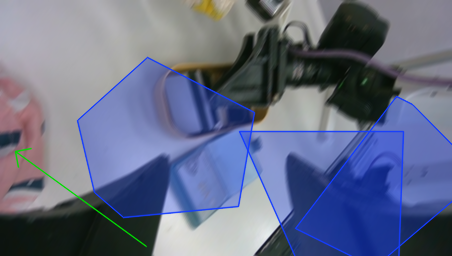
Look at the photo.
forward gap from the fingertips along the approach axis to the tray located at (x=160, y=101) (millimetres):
144
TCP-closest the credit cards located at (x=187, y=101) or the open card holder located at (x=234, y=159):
credit cards
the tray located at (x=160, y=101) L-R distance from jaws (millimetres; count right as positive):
-90
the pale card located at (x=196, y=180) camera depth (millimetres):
341
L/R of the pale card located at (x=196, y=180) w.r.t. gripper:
left
